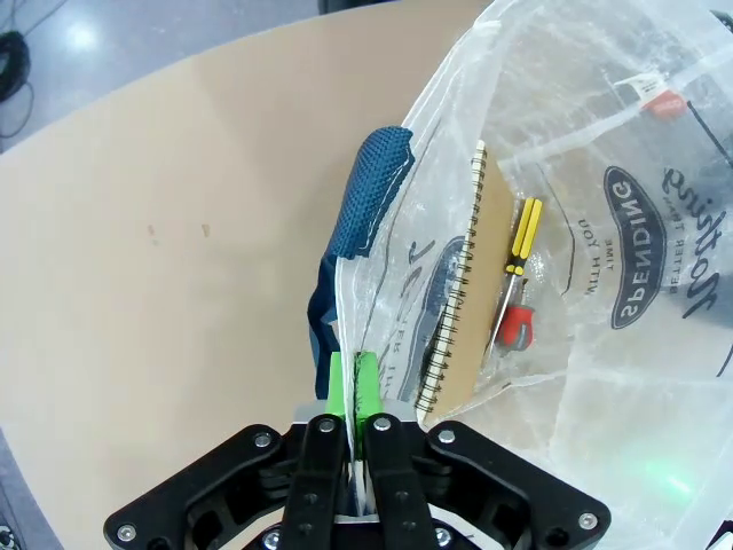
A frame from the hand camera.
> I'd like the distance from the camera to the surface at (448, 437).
Approximately 0.103 meters.
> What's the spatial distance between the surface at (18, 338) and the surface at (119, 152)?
Approximately 0.253 meters.
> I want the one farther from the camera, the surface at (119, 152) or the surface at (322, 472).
The surface at (119, 152).
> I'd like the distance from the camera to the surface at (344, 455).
Approximately 0.098 meters.
